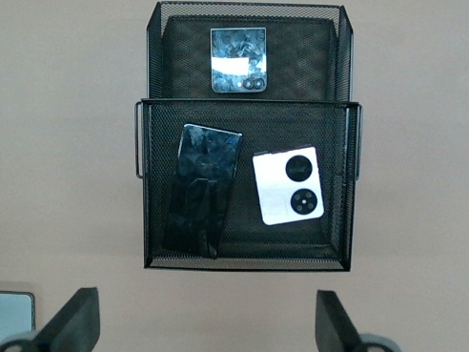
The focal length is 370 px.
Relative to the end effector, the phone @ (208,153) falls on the left.
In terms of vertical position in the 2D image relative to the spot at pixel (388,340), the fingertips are further up.
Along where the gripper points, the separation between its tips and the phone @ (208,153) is 279 millimeters.
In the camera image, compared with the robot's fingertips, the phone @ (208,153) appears higher.
